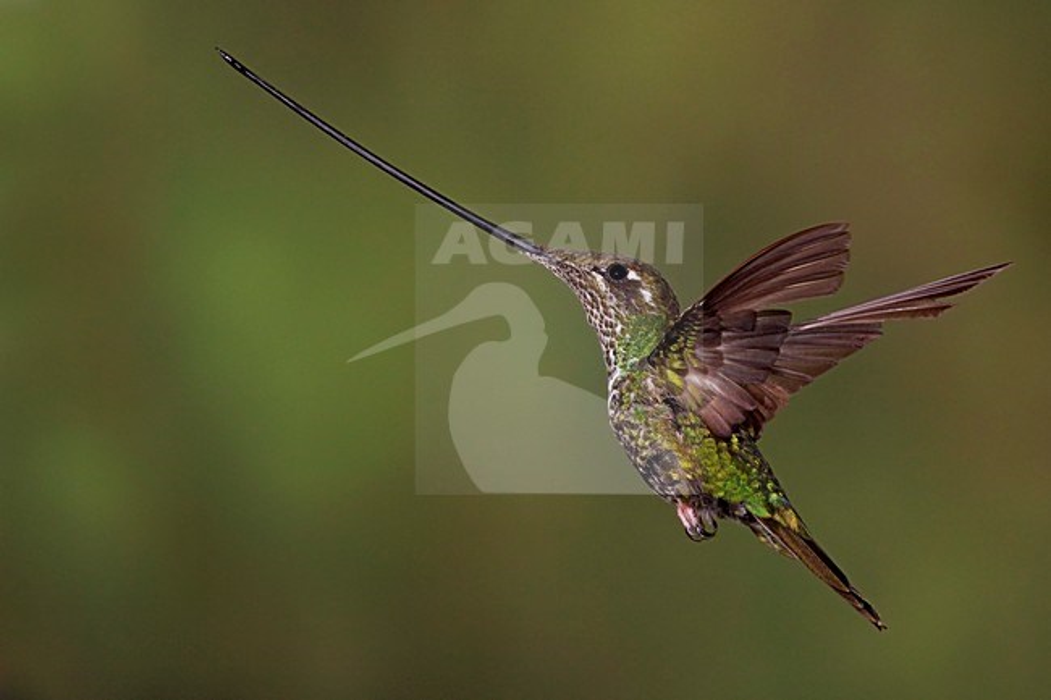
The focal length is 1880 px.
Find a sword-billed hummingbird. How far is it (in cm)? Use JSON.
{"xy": [710, 359], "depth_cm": 44.9}
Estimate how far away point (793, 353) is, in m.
0.448
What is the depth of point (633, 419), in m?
0.452
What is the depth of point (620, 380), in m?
0.445
